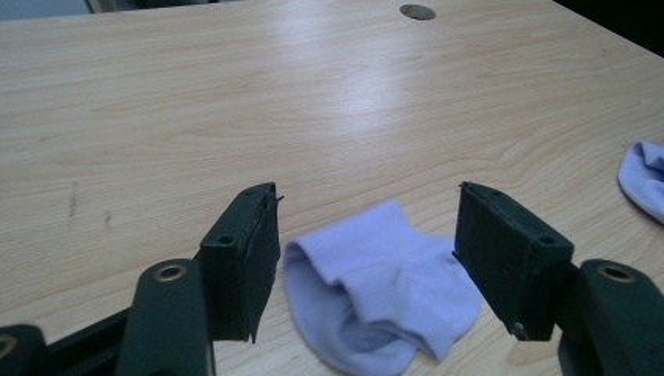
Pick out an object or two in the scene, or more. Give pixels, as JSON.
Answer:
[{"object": "small dark round grommet", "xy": [418, 11]}]

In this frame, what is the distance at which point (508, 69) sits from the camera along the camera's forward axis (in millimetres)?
378

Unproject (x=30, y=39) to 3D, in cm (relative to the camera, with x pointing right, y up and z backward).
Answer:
(-30.0, 14.7, -33.6)

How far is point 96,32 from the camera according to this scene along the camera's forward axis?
1.169 ft

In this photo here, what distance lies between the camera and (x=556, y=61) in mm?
400

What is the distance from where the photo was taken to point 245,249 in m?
0.074

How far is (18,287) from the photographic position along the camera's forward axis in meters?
0.183

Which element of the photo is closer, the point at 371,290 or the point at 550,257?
the point at 550,257

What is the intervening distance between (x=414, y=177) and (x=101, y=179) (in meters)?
0.224

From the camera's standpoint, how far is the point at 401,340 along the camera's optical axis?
0.176m

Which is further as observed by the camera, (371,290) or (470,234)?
(371,290)

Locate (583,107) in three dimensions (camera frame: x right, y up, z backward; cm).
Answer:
(25.4, 8.2, -34.1)

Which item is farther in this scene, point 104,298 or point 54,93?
point 54,93

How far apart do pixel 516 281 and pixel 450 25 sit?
446mm

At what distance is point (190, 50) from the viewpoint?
347 mm

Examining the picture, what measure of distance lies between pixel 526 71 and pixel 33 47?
51.0 centimetres

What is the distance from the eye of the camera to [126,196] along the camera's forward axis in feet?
0.741

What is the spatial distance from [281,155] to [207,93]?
10.4 centimetres
